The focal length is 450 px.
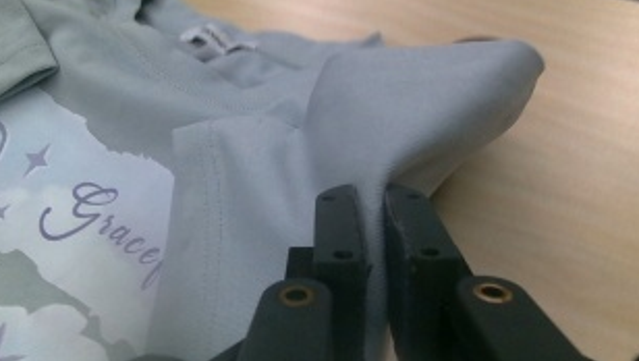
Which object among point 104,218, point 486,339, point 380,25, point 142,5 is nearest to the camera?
point 486,339

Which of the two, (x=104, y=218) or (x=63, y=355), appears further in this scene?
(x=104, y=218)

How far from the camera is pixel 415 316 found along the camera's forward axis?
3.06 inches

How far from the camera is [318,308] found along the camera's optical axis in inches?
2.72

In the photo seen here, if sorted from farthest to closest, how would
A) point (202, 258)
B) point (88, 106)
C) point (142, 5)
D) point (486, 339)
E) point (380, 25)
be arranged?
point (142, 5), point (380, 25), point (88, 106), point (202, 258), point (486, 339)

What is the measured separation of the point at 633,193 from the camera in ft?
0.584

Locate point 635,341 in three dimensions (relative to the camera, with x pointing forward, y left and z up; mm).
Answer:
(147, -107, -54)

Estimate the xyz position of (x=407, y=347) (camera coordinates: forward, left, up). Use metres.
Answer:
(0.079, -0.016, -0.030)

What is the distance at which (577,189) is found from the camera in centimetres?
18.2

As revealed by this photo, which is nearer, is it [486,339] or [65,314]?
[486,339]

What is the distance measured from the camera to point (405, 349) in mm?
79

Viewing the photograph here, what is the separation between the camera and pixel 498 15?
0.247 meters

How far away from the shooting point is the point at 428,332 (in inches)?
3.07

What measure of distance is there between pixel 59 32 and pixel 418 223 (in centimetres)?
23.6

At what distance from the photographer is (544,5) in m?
0.248

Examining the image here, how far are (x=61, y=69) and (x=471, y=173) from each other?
0.206 meters

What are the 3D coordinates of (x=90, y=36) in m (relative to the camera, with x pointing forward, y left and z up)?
(0.239, 0.120, 0.076)

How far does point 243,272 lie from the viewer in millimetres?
138

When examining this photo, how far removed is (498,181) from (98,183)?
17.2 centimetres

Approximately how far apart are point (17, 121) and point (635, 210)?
10.93 inches

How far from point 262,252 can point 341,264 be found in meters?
0.066

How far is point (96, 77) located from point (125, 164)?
54 mm

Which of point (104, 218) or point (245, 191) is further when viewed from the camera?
point (104, 218)
